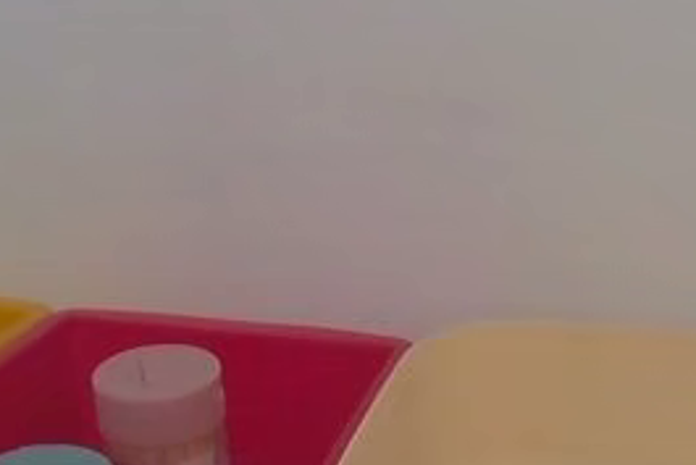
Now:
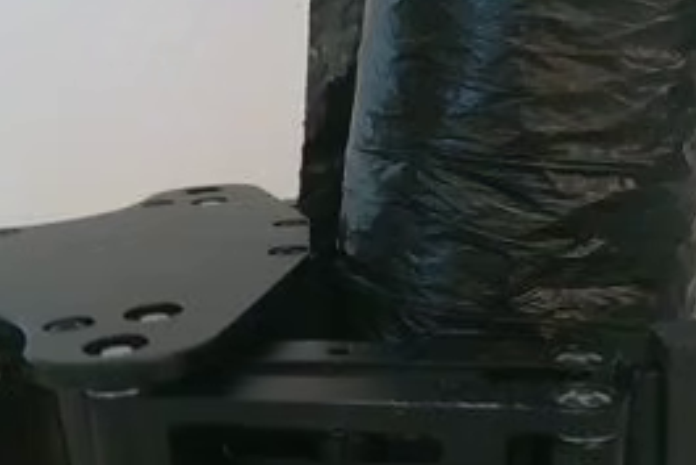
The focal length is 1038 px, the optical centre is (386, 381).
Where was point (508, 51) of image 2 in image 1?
moved
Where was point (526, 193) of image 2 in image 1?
moved
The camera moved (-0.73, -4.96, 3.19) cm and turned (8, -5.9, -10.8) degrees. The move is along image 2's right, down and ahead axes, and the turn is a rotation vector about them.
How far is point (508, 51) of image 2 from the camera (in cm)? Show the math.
Same point in image 1: it moved, so can't triangulate
Depth by eye ≈ 10.8 cm
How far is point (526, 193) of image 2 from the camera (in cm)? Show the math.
Same point in image 1: it moved, so can't triangulate
Depth by eye ≈ 11.3 cm
